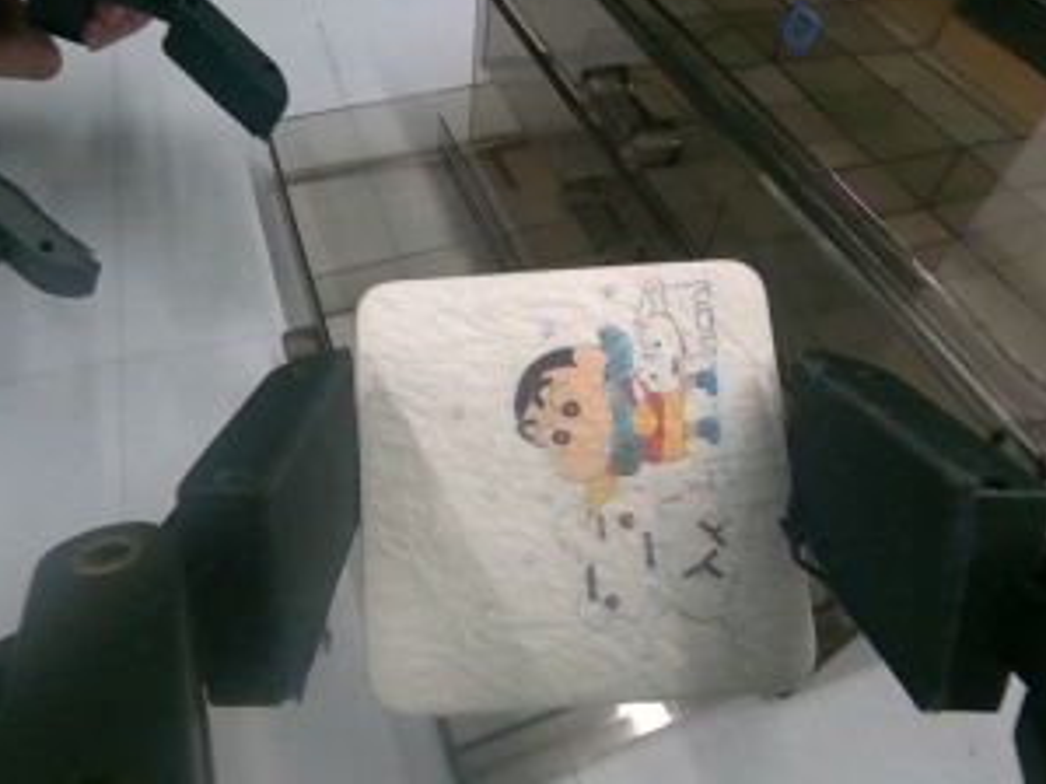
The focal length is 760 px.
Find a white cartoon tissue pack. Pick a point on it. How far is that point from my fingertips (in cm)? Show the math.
Where the fingertips would meet: at (566, 407), depth ≈ 11.2 cm
White cartoon tissue pack: at (582, 575), depth ≈ 8.5 cm
Forward = object depth − fingertip depth = 8.5 − 11.2 = -2.7 cm
Right of the fingertips ≈ 0.0 cm
Down from the fingertips ≈ 1.7 cm
Straight-line distance = √(forward² + right² + down²) = √((-2.7)² + 0.0² + 1.7²) = 3.2 cm
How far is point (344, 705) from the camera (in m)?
0.172
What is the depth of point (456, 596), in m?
0.084
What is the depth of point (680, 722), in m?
0.174
